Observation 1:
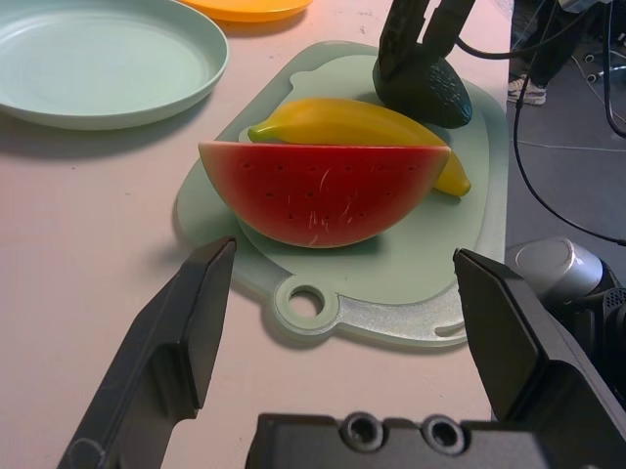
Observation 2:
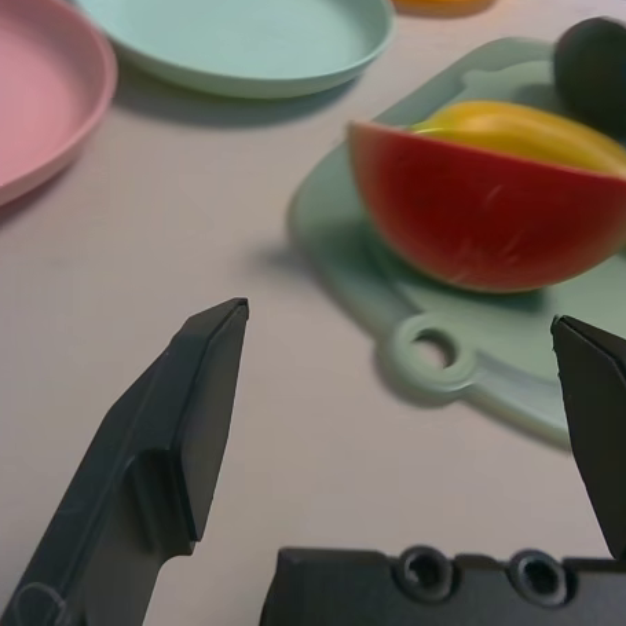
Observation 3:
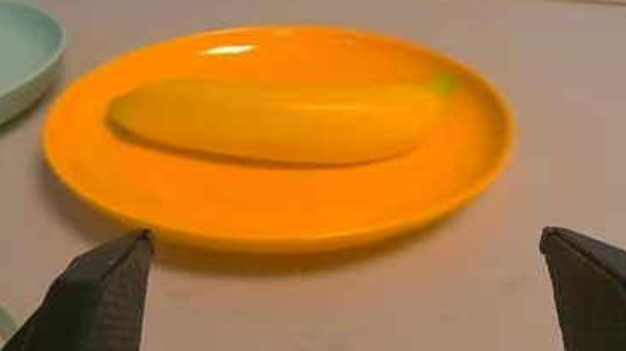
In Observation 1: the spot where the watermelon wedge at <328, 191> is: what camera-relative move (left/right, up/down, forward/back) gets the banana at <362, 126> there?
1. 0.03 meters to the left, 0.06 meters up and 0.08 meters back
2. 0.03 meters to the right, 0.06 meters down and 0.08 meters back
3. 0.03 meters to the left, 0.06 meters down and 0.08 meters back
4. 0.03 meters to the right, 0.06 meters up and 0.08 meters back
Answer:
3.
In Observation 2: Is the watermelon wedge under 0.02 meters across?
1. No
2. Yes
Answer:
1.
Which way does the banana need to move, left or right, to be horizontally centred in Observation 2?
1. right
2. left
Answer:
2.
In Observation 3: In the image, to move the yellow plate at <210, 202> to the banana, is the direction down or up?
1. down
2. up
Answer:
2.
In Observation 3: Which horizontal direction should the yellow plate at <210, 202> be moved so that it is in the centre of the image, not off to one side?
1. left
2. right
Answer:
2.
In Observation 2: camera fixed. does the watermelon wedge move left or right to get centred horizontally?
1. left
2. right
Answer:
1.
